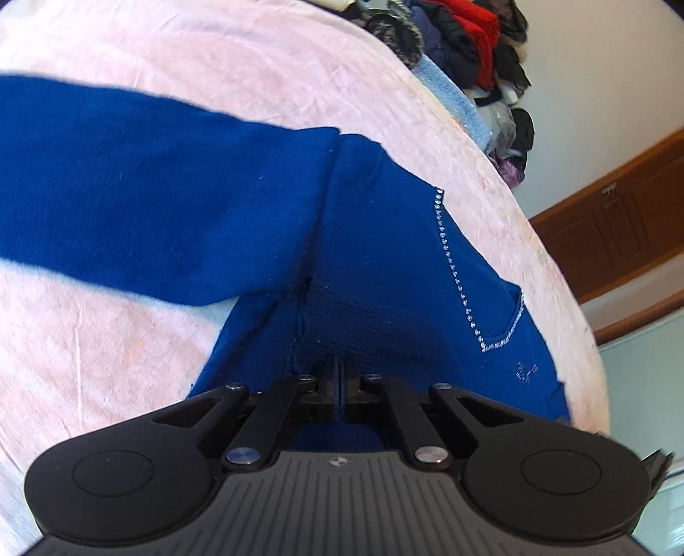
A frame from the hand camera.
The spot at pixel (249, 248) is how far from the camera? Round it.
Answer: Around 0.16m
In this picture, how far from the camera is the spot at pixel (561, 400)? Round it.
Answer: Around 0.35m
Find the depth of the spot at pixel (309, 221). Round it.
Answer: Around 0.18m
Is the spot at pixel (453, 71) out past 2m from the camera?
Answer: No
